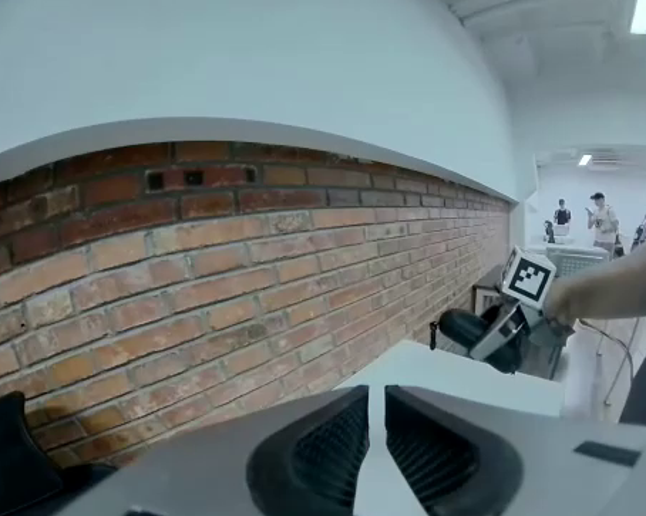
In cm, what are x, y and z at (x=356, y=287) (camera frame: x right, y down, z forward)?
(10.5, 9.5, 67.0)

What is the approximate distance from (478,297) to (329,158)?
1419 millimetres

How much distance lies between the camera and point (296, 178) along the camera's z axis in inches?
21.66

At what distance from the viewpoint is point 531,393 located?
36.2 cm

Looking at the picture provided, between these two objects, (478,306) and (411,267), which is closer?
(411,267)

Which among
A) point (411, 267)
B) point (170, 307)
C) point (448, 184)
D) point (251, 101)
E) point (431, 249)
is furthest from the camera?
point (448, 184)

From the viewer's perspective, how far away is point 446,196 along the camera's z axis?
1008 mm

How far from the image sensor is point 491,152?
3.779 ft

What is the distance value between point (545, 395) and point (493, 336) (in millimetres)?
462

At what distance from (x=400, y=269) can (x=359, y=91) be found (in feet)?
1.991

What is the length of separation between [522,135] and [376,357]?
3.125 m

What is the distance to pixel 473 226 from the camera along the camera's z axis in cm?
127.7

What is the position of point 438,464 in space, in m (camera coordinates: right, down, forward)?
(0.039, 0.075, 0.049)

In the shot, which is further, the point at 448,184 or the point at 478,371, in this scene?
the point at 448,184

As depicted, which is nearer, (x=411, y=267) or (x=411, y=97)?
(x=411, y=97)

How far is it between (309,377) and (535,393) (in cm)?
68.7

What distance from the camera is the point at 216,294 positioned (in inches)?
17.72

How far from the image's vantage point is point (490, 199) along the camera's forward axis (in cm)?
153.3

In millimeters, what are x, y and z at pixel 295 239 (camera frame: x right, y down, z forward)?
(-70, -47, 554)

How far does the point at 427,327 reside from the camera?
942 millimetres

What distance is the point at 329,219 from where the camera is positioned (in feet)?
2.001

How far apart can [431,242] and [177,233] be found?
962 mm

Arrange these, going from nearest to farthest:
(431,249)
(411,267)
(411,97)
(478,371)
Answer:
1. (478,371)
2. (411,97)
3. (411,267)
4. (431,249)
